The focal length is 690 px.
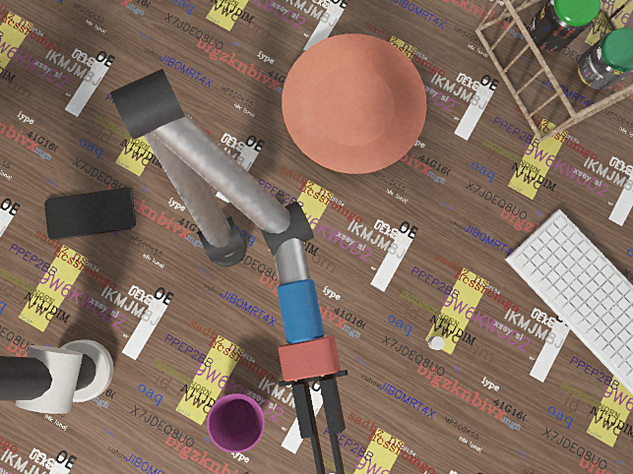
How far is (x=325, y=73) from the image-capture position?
1.228m

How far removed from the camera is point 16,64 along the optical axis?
1.202 m

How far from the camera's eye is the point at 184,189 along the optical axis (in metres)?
0.845

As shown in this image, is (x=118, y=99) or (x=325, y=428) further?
(x=325, y=428)

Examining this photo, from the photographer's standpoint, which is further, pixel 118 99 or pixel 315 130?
pixel 315 130

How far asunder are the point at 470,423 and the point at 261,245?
46.2 cm

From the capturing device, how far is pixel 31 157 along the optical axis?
1.185 metres

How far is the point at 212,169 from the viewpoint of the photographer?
2.482 ft

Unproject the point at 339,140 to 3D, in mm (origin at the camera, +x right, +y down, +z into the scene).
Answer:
(40, -171, 1216)

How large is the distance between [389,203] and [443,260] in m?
0.136

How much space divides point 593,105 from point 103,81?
82.2cm

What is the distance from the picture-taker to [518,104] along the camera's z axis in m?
1.241

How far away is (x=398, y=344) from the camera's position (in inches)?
46.65

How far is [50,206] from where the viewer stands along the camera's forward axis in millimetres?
1169

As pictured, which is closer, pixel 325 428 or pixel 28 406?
pixel 28 406

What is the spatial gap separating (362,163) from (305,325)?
1.428ft

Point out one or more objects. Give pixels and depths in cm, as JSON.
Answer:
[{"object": "jar", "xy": [565, 16], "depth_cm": 114.1}, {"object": "cup", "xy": [235, 423], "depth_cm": 115.0}, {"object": "plate", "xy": [353, 103], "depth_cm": 122.5}]

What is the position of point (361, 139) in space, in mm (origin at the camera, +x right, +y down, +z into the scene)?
(80, -173, 1219)
